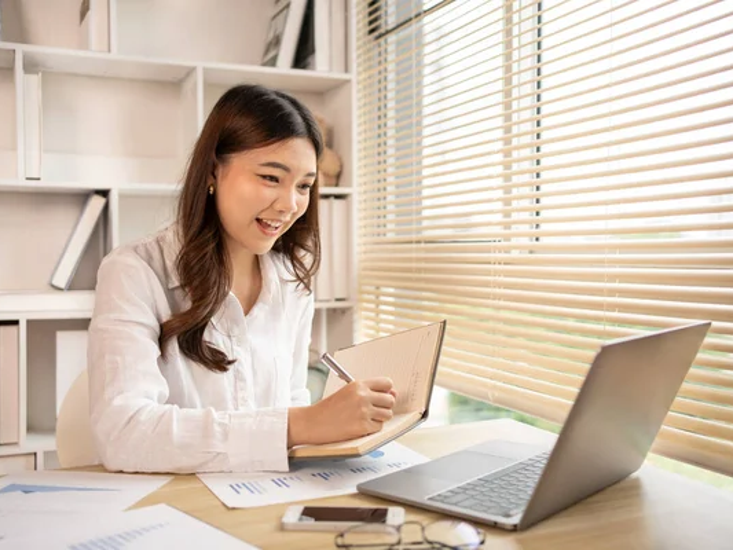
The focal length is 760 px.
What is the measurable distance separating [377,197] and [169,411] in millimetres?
1443

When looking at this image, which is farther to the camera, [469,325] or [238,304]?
[469,325]

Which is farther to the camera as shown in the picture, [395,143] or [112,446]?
[395,143]

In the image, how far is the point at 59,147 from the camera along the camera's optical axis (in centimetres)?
243

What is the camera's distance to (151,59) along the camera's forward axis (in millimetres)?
2303

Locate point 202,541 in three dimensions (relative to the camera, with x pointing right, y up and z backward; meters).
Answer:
(-0.19, -0.30, -0.87)

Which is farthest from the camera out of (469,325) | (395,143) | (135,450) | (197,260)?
(395,143)

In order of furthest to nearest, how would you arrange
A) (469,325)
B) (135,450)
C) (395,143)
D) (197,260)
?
1. (395,143)
2. (469,325)
3. (197,260)
4. (135,450)

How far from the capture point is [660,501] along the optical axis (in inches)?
40.0

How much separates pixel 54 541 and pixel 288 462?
37cm

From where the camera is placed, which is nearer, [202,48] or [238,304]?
[238,304]

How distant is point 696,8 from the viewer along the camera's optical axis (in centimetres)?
126

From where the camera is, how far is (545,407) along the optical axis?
1.62m

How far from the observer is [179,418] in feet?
3.92

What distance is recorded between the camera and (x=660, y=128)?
141 centimetres

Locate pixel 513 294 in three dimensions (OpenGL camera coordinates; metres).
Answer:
(0.34, -0.05, -1.73)

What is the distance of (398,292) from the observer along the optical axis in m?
2.34

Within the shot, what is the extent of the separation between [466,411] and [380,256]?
585 millimetres

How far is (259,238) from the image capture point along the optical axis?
5.09 feet

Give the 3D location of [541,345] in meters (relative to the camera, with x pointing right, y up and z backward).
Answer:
(0.38, -0.15, -1.64)

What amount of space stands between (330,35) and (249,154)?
1.23 metres

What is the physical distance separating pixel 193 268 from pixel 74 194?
1.14m

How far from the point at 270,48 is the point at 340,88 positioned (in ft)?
0.90
